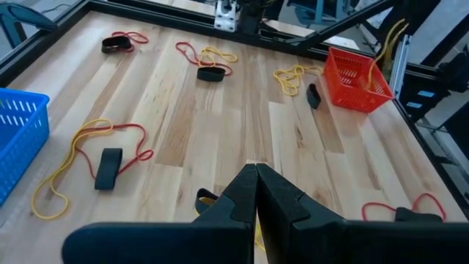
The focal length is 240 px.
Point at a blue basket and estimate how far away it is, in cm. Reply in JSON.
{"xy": [23, 105], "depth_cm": 28.2}
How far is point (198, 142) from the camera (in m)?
0.35
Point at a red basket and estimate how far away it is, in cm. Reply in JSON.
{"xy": [347, 66], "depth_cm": 56.9}
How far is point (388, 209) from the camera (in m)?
0.35
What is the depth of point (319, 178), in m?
0.36
